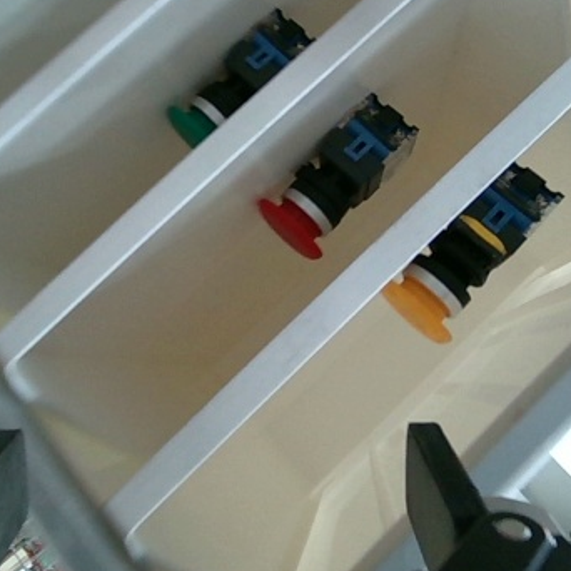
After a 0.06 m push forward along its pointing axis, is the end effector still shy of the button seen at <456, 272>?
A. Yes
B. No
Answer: A.
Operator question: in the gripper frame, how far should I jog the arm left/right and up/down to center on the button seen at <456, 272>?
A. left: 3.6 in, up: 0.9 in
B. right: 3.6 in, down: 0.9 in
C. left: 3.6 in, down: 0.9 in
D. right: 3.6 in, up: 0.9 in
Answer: D.
